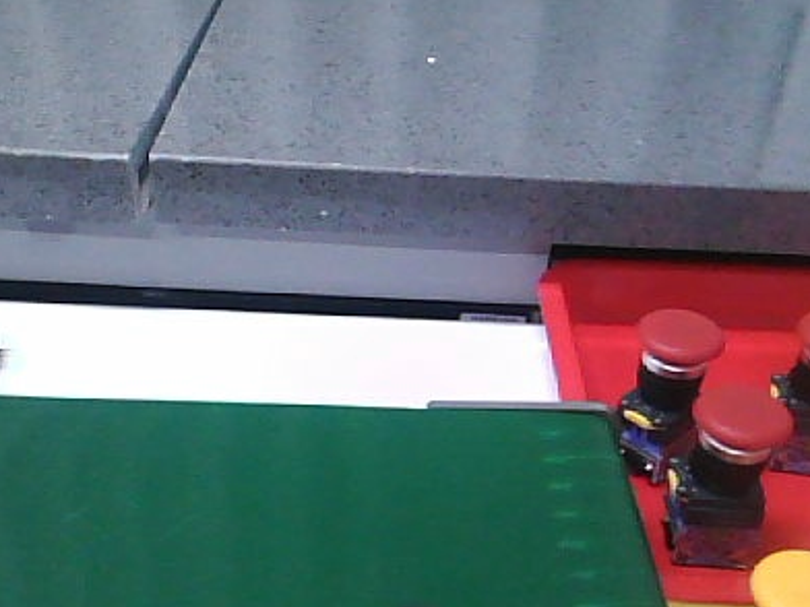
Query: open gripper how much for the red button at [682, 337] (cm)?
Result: 3.6 centimeters
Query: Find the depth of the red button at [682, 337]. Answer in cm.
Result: 44.6 centimeters
